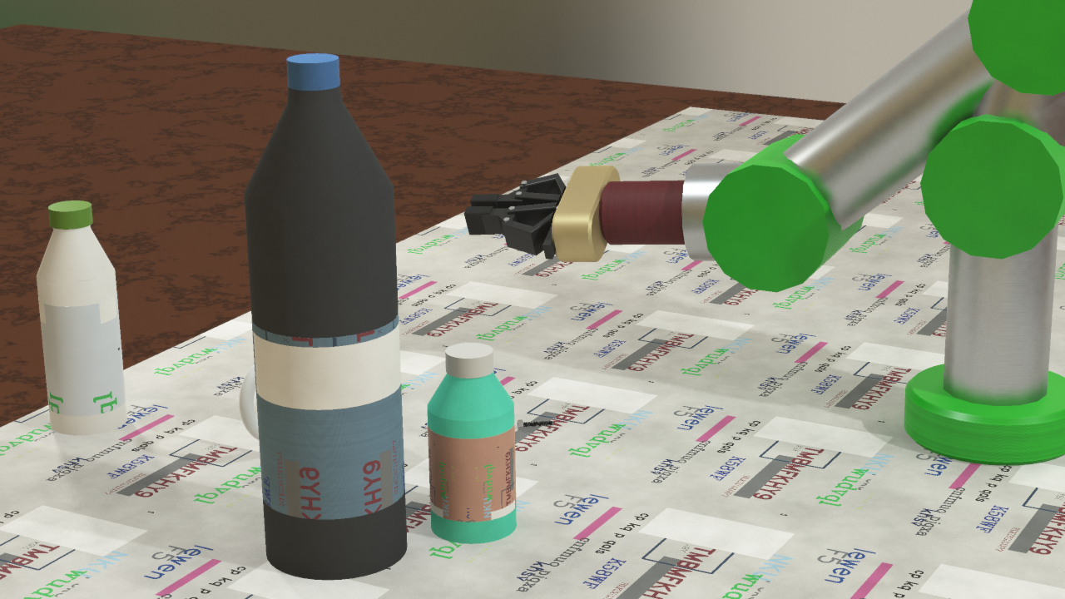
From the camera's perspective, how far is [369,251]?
1.164 metres

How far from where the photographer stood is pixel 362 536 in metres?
1.211

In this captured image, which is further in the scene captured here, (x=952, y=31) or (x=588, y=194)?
(x=588, y=194)

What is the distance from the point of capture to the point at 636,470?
4.494 feet

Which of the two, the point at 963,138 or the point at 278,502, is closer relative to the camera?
the point at 278,502

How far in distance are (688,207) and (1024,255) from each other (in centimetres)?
24.7

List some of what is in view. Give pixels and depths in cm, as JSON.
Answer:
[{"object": "bottle", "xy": [472, 450], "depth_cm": 124.1}]

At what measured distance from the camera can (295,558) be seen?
1216 mm

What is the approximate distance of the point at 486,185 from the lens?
505.9cm

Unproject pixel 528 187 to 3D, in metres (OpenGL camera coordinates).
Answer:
(-0.003, 0.086, -1.549)

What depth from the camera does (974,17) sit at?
1292 millimetres

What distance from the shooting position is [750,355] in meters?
1.589

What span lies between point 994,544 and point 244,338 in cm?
67.1

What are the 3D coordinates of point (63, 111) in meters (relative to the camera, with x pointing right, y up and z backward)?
(-1.391, 0.557, -5.955)

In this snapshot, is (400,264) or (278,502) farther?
(400,264)

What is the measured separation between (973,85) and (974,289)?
140mm

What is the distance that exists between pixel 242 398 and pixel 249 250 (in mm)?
201

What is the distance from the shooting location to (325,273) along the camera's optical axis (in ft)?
3.790
